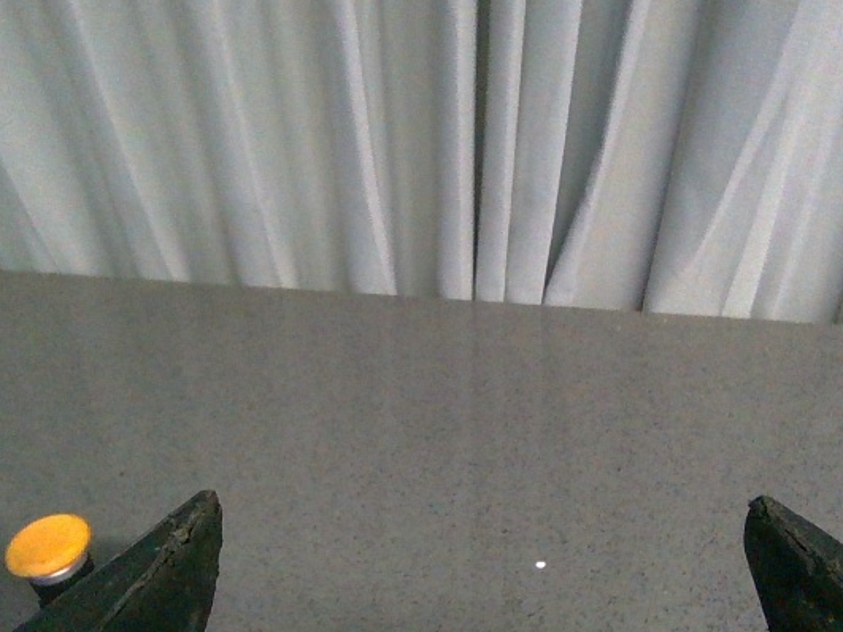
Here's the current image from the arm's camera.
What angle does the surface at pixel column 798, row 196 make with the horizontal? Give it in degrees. 86
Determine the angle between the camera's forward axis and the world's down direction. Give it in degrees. 63
